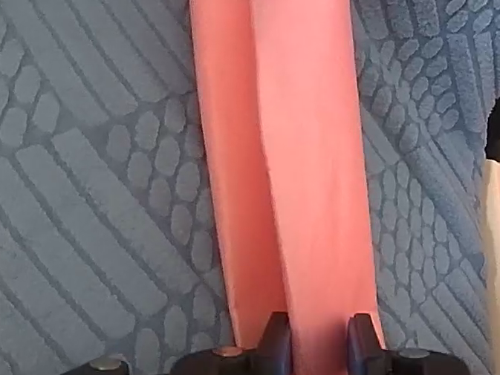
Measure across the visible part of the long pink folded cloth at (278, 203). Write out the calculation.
True size ≈ 4.5 cm
Edge pixels: (213, 212), (368, 192)
Size in the image = √((368 − 213)² + (212 − 192)²) = 156 px
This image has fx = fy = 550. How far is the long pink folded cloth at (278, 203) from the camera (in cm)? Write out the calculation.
Depth = focal length × true size ÷ size in the image = 550 × 4.5 ÷ 156 = 15.9 cm
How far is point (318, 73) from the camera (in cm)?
15.6
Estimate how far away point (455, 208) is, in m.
0.219
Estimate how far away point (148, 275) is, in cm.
12.9
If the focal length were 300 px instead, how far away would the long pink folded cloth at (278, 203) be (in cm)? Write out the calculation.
Depth = focal length × true size ÷ size in the image = 300 × 4.5 ÷ 156 = 8.7 cm
